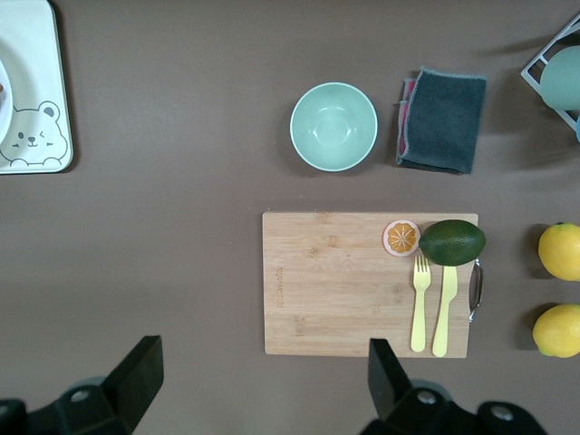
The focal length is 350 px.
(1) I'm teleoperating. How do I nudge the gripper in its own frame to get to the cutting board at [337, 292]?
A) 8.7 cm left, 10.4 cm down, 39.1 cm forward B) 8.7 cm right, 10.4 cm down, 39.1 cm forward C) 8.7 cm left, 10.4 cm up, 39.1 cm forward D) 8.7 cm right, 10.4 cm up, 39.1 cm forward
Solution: B
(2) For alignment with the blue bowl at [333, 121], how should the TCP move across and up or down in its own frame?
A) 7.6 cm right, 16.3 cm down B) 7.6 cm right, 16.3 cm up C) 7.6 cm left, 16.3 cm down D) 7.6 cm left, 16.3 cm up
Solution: B
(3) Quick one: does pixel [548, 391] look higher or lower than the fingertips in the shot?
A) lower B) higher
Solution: A
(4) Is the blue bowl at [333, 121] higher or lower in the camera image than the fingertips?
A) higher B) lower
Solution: A
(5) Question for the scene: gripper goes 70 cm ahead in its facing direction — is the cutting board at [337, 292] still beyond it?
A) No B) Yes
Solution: A
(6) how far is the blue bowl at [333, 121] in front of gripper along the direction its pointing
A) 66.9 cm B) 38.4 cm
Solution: B
